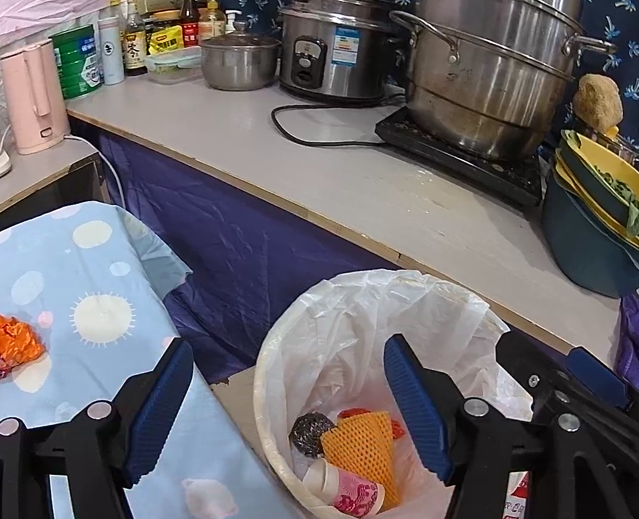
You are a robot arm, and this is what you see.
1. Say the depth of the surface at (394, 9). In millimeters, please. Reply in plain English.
Around 553 mm.
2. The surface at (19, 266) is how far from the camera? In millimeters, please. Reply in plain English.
Roughly 289 mm.
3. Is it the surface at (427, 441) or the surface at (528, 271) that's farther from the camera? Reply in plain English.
The farther one is the surface at (528, 271).
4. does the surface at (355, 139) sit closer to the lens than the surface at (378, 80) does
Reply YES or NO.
YES.
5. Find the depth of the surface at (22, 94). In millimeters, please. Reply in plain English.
Its depth is about 440 mm.
